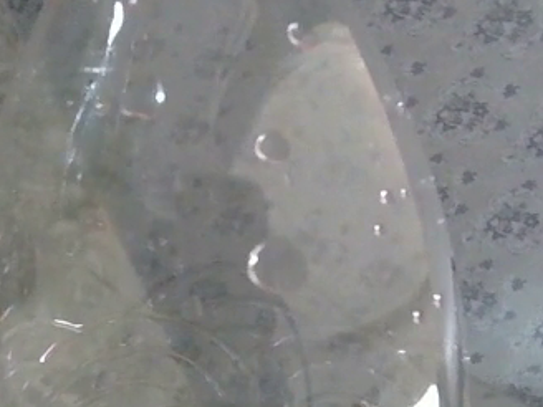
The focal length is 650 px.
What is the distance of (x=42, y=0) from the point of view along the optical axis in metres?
0.752

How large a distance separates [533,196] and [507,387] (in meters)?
0.197

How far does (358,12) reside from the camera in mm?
656

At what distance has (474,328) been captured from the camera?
2.191 feet

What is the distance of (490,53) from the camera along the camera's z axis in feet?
2.066

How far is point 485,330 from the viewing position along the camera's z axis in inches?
26.20

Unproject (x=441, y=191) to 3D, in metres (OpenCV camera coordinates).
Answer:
(0.166, -0.011, 0.658)

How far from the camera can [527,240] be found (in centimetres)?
64.4

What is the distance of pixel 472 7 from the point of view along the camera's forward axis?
62.8 centimetres

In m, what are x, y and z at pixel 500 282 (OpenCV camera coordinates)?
(0.224, 0.078, 0.655)

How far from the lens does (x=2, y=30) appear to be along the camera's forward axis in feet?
2.123

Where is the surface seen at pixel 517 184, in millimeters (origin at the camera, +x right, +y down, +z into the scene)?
(232, -17, 639)

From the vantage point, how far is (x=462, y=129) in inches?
25.43
